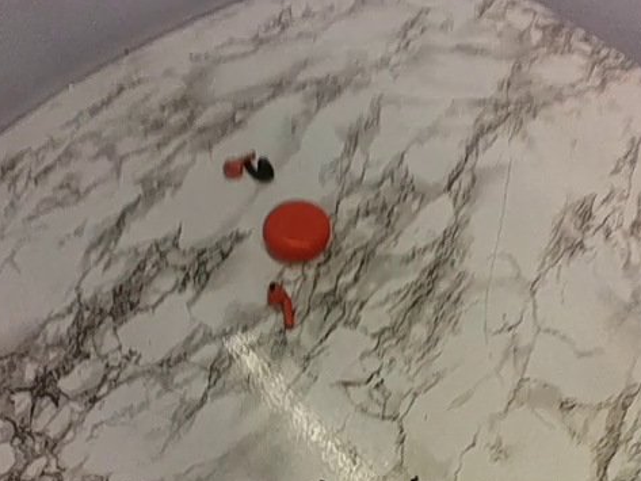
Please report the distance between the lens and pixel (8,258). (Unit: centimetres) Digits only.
34.3
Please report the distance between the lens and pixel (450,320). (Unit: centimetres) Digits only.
30.4
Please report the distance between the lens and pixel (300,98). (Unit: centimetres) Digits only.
43.4
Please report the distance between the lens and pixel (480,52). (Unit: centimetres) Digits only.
48.5
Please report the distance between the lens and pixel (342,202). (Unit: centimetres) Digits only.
36.2
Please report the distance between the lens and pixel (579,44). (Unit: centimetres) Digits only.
51.4
